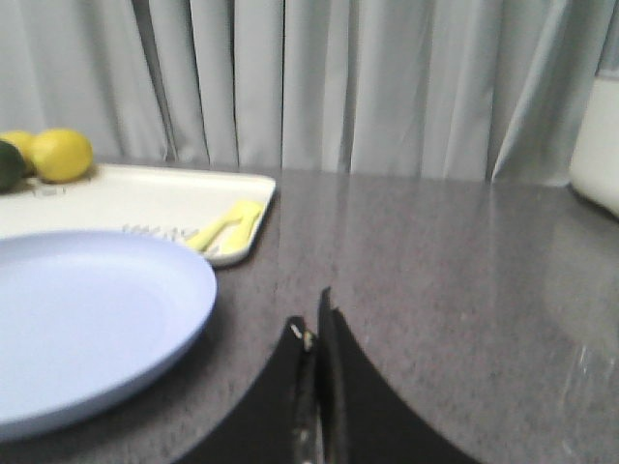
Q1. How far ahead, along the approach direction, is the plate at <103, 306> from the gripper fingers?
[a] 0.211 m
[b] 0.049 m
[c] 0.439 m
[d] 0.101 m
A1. [a]

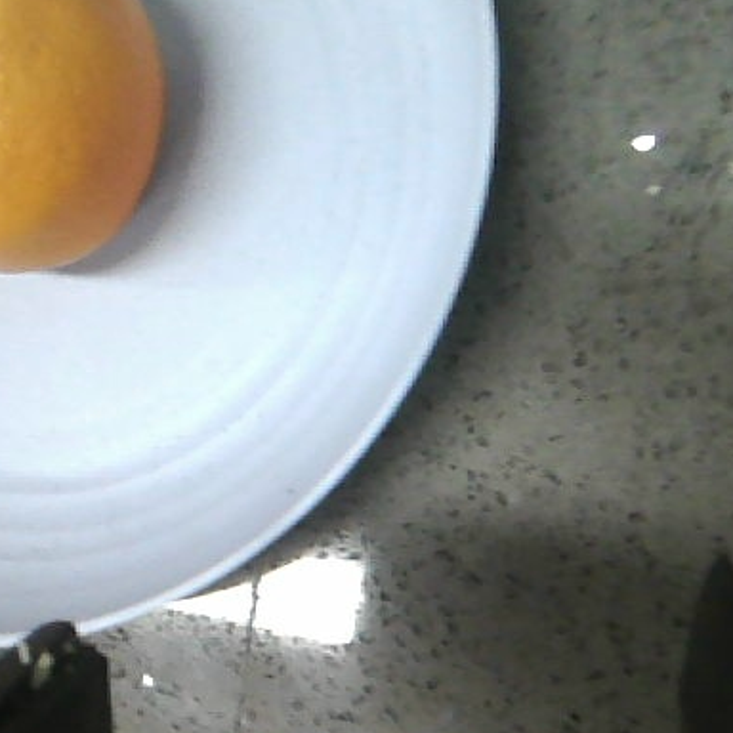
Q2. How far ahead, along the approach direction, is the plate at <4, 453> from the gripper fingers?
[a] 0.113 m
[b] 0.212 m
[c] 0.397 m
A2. [a]

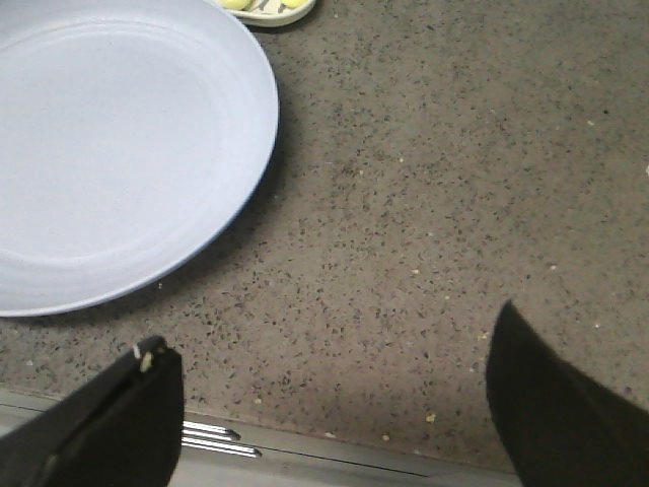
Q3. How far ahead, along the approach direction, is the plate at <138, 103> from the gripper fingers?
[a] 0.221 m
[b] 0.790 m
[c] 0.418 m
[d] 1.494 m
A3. [a]

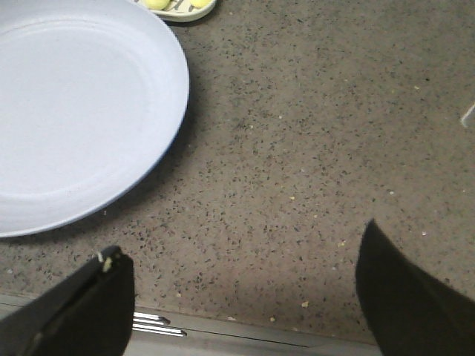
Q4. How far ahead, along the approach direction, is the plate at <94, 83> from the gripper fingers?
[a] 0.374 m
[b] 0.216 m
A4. [b]

